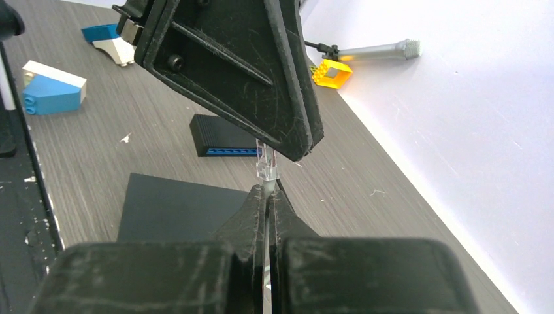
I need to know if the point at [87, 112] is closer than 24 cm to the camera.
A: Yes
B: No
B

the point at [530, 166] or the point at [124, 123] nearer to camera
A: the point at [124, 123]
B: the point at [530, 166]
A

In three-dimensional space, how far apart are the point at [127, 126] and the point at [124, 123]?
0.6 cm

So how far away from us is the point at [389, 222] in this picture?
A: 26.7 cm
B: 56.8 cm
B

Who is nearer to the camera, the point at [245, 65] or the point at [127, 126]?
A: the point at [245, 65]
B: the point at [127, 126]
A

Estimate the distance between the camera and the point at [236, 85].
A: 25.6 cm
B: 12.9 cm
B

